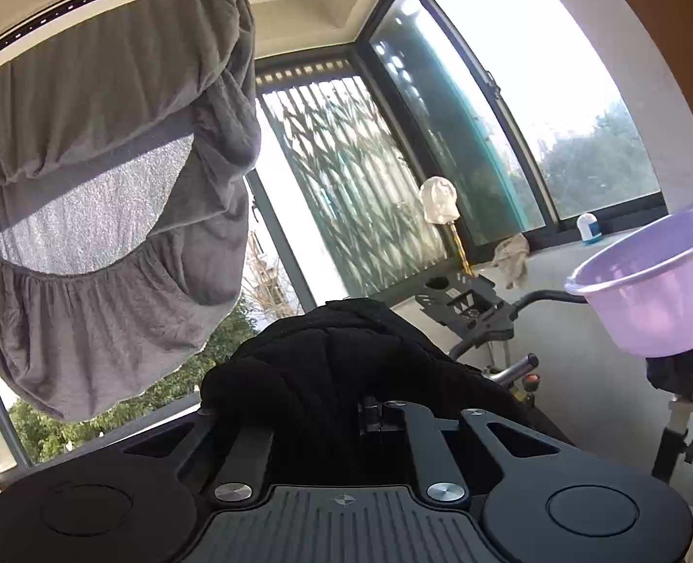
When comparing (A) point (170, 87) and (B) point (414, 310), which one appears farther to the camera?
(B) point (414, 310)

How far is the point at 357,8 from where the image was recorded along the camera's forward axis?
1.295 meters

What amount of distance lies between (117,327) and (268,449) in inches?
33.18

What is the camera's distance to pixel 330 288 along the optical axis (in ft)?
4.686

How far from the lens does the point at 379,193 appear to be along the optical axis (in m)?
1.524

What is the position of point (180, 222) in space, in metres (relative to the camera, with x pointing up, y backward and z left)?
(0.142, -0.780, 0.387)

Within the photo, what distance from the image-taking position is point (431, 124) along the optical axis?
1.472 m

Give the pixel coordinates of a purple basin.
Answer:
[662,292]

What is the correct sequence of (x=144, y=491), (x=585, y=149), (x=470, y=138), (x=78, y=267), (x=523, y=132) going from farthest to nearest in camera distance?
(x=470, y=138) → (x=523, y=132) → (x=585, y=149) → (x=78, y=267) → (x=144, y=491)

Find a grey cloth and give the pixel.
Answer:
(106,205)

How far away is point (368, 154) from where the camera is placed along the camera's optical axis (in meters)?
1.520

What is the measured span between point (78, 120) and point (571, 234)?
1524 mm

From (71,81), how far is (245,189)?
66.0 centimetres

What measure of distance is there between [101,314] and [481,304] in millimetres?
1042

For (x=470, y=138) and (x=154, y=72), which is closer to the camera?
(x=154, y=72)

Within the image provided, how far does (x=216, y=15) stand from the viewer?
831 millimetres

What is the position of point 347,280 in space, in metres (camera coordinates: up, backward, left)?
(0.004, -1.451, -0.005)

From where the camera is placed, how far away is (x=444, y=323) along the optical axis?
39.22 inches

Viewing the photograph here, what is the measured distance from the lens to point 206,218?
31.70 inches
